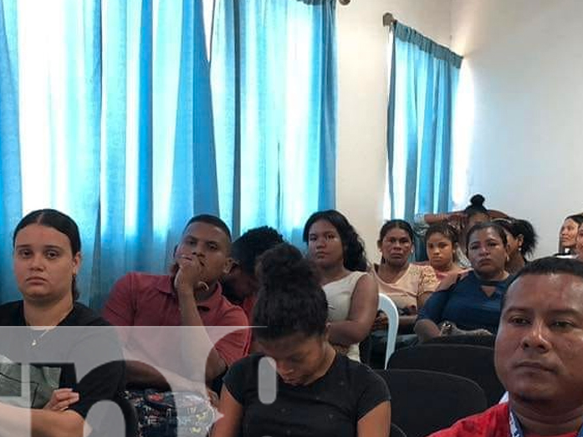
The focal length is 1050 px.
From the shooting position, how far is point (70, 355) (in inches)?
115

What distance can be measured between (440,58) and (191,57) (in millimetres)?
3705

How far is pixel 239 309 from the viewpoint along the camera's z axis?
13.4 ft

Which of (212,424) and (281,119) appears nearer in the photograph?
(212,424)

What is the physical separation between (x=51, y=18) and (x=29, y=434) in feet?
5.64

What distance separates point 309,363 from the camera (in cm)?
257

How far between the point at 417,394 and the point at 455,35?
6032mm

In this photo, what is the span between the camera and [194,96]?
15.2ft

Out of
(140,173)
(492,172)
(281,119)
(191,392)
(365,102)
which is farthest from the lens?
(492,172)

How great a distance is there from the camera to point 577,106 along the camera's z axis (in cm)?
812

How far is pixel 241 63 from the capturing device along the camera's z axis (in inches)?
199

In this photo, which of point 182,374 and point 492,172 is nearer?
point 182,374

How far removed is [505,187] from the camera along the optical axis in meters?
8.33

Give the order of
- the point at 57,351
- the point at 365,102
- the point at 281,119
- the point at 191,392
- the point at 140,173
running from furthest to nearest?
the point at 365,102 → the point at 281,119 → the point at 140,173 → the point at 191,392 → the point at 57,351

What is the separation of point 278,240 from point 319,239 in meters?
0.35

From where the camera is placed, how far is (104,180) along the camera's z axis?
4069 mm

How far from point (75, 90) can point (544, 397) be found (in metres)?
2.68

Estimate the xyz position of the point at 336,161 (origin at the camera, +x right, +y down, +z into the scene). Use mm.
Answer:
(274, -342, 6411)

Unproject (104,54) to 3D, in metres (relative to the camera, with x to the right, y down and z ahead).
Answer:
(-0.72, -0.63, 4.07)

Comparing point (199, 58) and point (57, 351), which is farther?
point (199, 58)

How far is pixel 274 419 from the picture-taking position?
258 centimetres

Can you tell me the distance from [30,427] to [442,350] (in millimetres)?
1330

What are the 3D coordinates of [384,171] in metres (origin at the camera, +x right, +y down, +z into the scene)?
(0.63, -0.31, 7.14)
